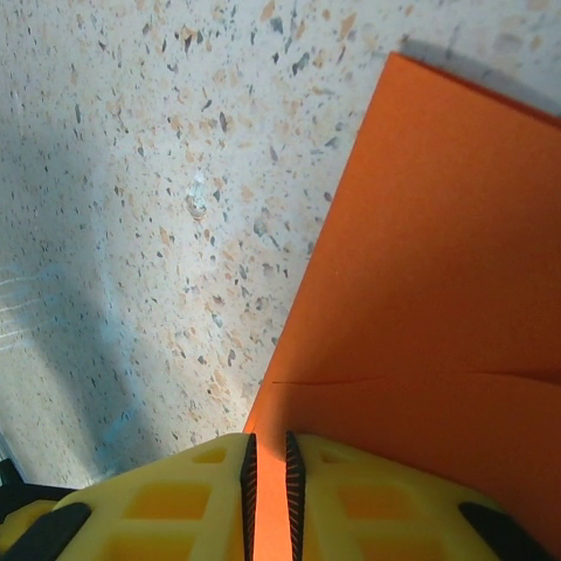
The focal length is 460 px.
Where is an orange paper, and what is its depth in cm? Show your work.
Position in the image: (459, 338)
Edge pixels: (442, 73), (442, 476)
Size in the image = 476 - 73 = 403 px
Physical size ~ 5.7 cm
Distance from the camera = focal length * physical size / size in the image = 460 * 5.7 / 403 = 6.5 cm
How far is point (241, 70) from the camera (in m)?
0.08
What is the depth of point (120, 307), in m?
0.15
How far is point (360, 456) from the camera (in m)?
0.08
